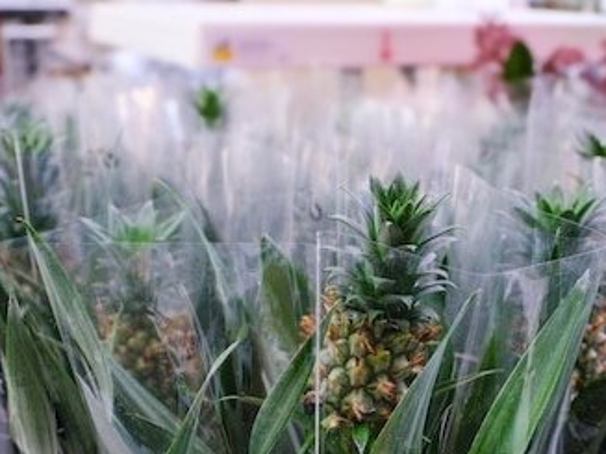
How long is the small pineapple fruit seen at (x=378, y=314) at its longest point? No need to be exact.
around 145 millimetres
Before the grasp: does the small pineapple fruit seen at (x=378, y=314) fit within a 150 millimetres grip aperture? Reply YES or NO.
YES
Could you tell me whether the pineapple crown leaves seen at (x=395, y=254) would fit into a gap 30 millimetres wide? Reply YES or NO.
NO
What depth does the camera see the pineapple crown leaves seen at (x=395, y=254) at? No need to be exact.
around 839 millimetres
